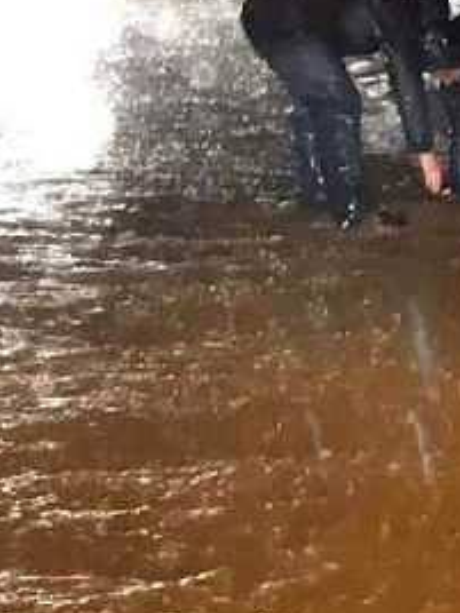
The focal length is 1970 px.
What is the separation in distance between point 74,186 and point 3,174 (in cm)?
62

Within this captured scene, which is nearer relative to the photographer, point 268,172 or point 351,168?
point 351,168

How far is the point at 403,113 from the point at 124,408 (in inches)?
124

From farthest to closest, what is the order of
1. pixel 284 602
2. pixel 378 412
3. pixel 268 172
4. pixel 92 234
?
1. pixel 268 172
2. pixel 92 234
3. pixel 378 412
4. pixel 284 602

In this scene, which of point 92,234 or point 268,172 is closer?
point 92,234

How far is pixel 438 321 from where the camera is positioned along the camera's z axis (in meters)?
7.66

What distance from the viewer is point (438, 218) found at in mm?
9902

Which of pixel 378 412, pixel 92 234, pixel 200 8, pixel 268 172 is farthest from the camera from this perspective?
pixel 200 8

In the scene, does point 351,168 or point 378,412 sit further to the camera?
point 351,168

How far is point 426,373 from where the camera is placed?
686 centimetres

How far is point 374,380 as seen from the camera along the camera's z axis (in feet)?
22.2

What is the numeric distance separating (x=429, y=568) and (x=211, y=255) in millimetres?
4084

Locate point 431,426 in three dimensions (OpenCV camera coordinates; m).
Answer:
(0.63, 0.37, 6.24)

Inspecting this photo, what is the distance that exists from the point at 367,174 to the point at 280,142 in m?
1.29

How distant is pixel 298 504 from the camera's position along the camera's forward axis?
5531 millimetres

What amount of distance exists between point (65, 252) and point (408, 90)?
1749mm

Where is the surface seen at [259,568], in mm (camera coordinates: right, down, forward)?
(74, 659, 5042)

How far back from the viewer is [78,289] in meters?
8.24

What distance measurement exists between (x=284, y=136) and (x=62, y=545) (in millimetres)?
7938

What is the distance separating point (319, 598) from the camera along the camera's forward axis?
4.84 m

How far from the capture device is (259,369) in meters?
6.96

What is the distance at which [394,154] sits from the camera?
12293 mm

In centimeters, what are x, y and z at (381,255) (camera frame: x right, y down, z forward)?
(68, -23, 895)
